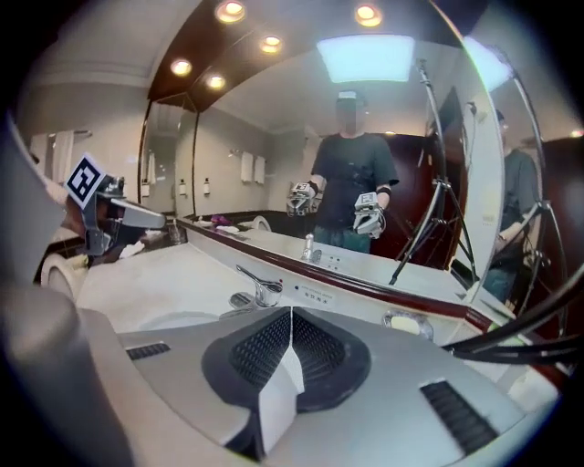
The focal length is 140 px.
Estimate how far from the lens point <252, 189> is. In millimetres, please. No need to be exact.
1759

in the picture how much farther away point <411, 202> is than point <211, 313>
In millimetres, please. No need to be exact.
744

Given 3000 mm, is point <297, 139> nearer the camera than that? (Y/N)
Y

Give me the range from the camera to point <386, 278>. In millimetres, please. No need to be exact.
514

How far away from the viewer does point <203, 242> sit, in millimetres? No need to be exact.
622

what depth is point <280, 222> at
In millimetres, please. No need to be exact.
2099

